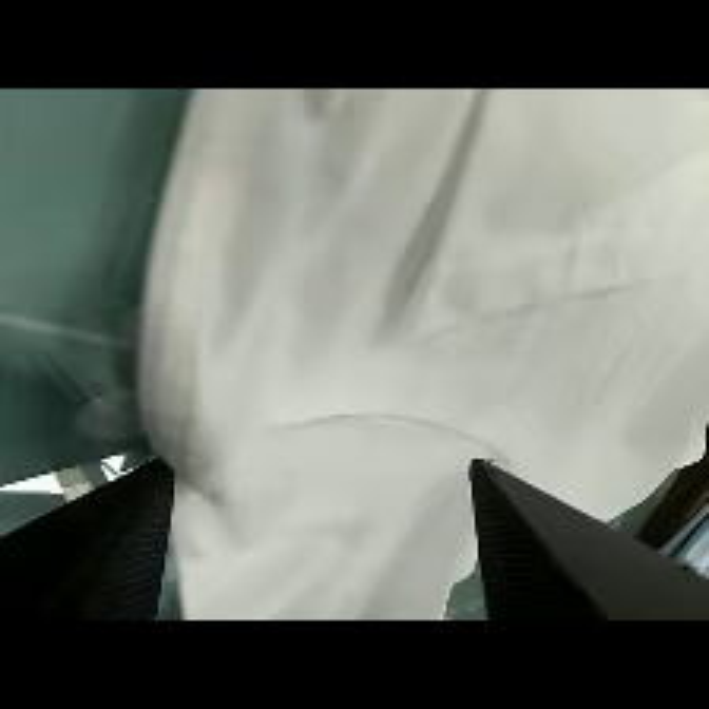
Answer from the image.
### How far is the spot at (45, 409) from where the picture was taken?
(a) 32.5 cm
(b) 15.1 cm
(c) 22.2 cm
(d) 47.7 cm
b

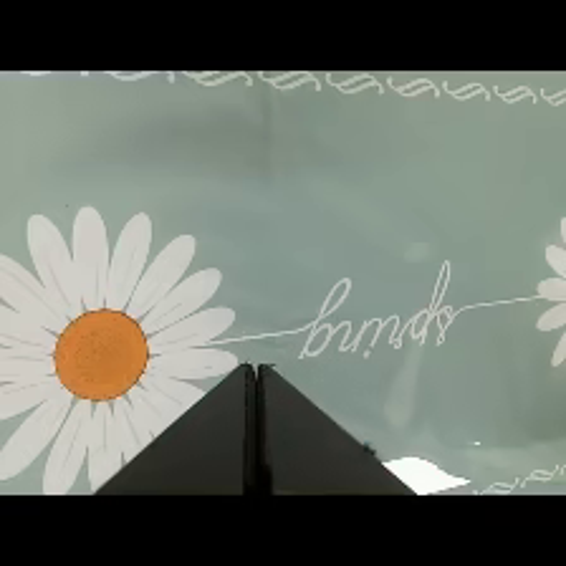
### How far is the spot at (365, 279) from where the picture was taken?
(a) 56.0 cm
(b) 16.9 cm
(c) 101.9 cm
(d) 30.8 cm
d

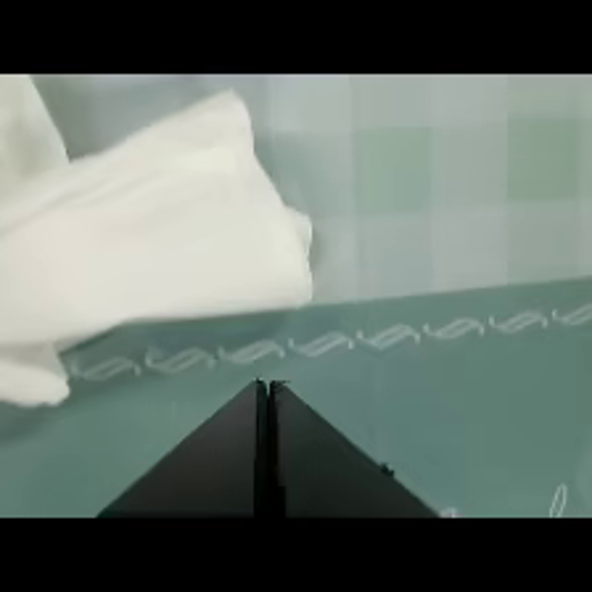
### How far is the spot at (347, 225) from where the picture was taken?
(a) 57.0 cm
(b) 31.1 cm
b

